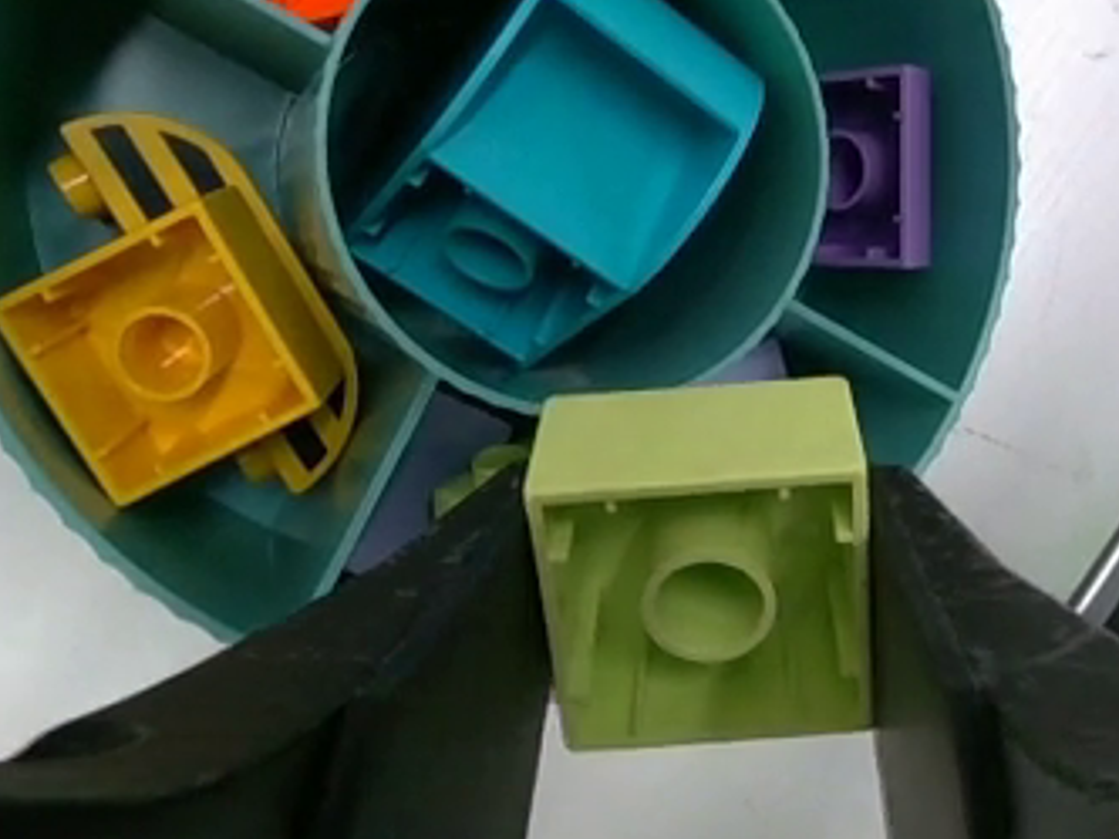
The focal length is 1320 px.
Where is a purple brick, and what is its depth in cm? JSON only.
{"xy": [874, 166], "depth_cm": 21.1}
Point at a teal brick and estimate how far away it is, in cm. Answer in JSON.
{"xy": [551, 160], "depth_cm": 16.0}
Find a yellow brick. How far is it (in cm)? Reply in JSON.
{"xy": [173, 345], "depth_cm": 17.6}
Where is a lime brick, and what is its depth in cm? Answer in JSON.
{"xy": [699, 604], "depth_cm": 13.5}
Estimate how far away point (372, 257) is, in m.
0.176
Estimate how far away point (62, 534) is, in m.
0.242
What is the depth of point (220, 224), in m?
0.171
